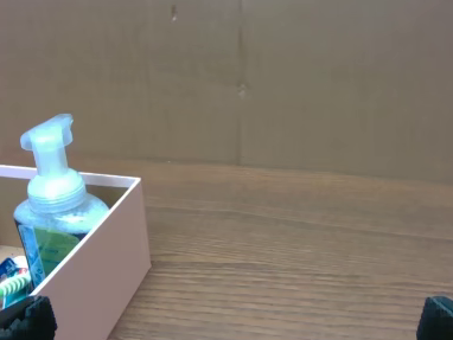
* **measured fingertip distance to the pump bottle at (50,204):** 24.4 centimetres
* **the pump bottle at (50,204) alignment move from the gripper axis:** 14.0 centimetres left and 6.9 centimetres down
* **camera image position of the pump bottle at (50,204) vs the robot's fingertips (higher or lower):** higher
